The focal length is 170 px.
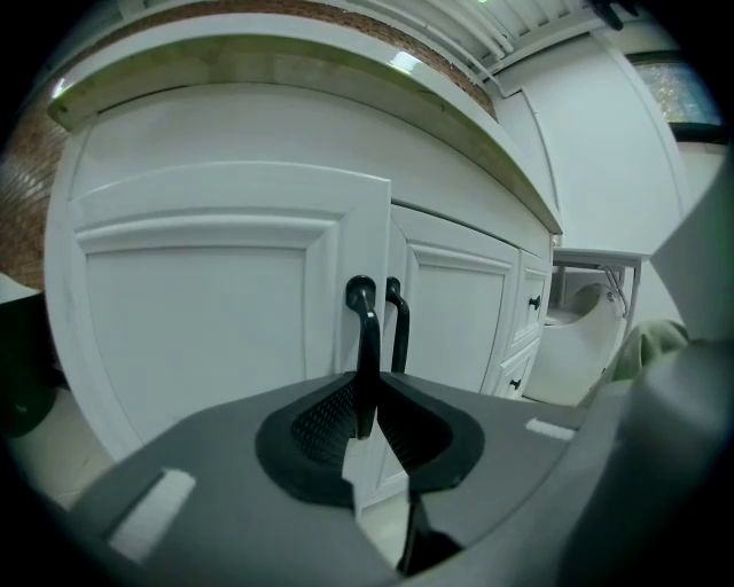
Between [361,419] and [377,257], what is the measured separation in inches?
4.45

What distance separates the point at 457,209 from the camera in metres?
0.170

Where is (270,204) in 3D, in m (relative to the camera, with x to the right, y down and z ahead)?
(-0.069, -0.060, 0.106)

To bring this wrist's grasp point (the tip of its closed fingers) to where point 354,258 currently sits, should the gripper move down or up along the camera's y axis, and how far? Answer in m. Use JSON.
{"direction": "up", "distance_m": 0.075}

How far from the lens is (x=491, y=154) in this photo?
15.5 cm

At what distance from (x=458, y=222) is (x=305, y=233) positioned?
0.530ft

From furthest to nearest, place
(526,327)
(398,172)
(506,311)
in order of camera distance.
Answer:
1. (526,327)
2. (506,311)
3. (398,172)

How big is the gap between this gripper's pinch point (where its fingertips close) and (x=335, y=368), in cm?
3.5

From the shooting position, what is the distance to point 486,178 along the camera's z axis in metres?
0.192

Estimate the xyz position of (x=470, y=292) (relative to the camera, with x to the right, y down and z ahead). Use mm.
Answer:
(128, 5, 198)

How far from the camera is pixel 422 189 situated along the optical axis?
14.7 cm

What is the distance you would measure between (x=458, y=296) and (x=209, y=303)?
23.9 centimetres

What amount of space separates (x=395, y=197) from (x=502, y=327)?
0.944ft

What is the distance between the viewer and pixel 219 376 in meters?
0.108

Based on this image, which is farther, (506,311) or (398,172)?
(506,311)

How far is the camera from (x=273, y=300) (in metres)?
0.117

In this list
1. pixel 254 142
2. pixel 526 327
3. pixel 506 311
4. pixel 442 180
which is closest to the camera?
pixel 254 142

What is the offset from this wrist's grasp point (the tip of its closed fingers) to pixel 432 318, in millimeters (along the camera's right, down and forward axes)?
(60, -23, 63)

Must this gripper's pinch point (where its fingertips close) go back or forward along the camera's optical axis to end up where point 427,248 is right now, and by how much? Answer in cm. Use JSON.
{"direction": "forward", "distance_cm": 4.6}

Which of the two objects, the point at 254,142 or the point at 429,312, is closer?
the point at 254,142

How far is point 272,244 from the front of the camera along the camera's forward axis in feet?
0.371

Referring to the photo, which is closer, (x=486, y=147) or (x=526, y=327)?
(x=486, y=147)

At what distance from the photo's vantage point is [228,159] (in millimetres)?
80

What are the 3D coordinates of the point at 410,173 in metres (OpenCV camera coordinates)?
(0.039, -0.105, 0.139)

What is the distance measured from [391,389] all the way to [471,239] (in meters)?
0.188

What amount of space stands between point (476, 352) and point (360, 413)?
0.702ft

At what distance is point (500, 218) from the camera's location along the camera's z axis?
0.703 feet
